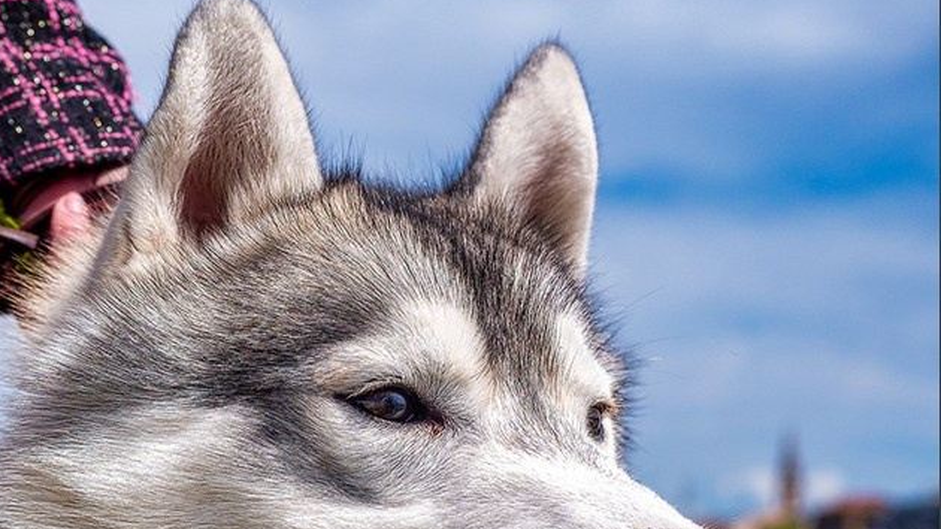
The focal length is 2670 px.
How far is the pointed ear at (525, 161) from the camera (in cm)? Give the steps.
Edges: (568, 51), (569, 271)
Actual size: about 8.6 cm
Size in the image = sqrt((569 - 568)^2 + (271 - 51)^2) = 220 px
Depth = focal length * actual size / size in the image = 2670 * 8.6 / 220 = 104.4 cm
